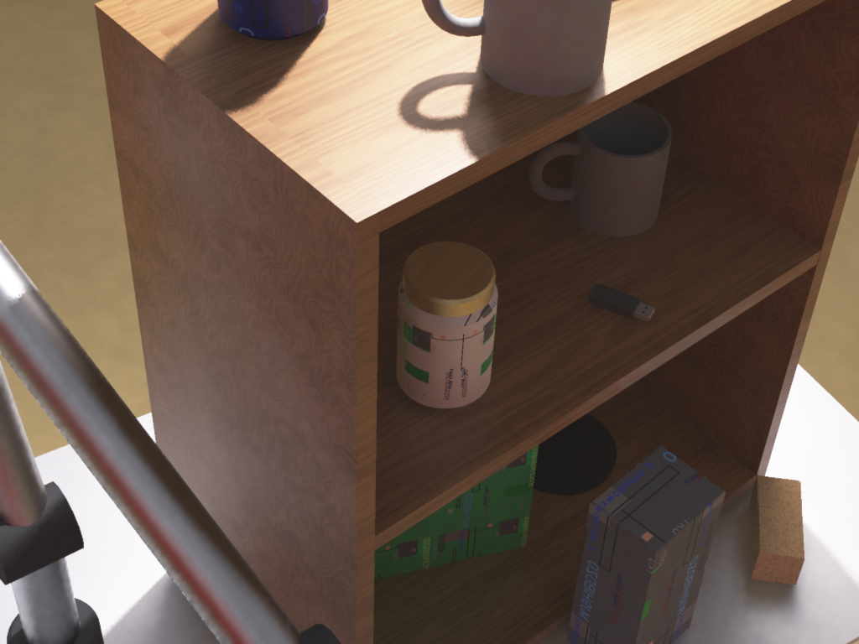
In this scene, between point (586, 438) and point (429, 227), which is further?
point (586, 438)

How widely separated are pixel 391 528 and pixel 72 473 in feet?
1.569

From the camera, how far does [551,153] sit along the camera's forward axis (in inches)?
44.68

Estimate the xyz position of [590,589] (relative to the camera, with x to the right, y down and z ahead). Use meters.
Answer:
(0.124, 0.205, 1.175)

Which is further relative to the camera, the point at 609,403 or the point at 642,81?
the point at 609,403

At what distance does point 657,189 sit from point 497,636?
376 millimetres

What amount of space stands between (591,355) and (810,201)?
0.219 metres

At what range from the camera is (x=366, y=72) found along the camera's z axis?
85.3cm

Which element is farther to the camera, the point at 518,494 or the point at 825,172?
the point at 518,494

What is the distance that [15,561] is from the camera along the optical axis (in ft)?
3.511

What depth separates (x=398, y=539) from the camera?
1227mm

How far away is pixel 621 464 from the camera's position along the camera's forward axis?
4.442ft

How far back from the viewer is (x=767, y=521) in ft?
4.218

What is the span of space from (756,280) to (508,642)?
0.348 meters

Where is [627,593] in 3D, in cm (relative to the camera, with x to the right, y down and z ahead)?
(14.8, 20.2, 113.9)

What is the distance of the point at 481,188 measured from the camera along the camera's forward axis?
47.34 inches

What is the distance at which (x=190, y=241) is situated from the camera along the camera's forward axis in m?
0.938
